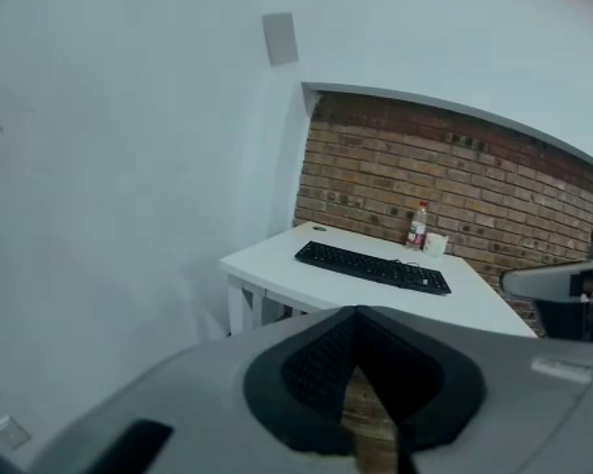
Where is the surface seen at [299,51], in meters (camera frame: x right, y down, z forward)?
(-0.036, -0.795, 0.656)

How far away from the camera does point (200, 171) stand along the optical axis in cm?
67.9

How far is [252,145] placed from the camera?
84.4 cm

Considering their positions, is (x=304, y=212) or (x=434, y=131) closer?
(x=434, y=131)

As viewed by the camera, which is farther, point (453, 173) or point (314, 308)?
point (453, 173)

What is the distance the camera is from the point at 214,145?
0.687 m

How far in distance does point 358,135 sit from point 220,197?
2.243 ft

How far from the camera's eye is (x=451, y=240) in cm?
74.9

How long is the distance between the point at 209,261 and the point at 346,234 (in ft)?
2.021

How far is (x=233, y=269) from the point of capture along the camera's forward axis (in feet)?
1.642

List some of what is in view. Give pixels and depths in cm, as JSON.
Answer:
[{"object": "keyboard", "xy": [371, 267], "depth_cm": 52.6}]

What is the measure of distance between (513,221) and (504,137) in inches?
16.68

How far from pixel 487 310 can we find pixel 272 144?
0.968 metres

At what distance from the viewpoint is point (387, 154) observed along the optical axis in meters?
0.796

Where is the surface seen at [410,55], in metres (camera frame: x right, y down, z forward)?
(0.400, -0.710, 0.488)

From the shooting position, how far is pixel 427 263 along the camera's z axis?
65.1 centimetres

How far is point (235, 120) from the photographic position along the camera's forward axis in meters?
0.722
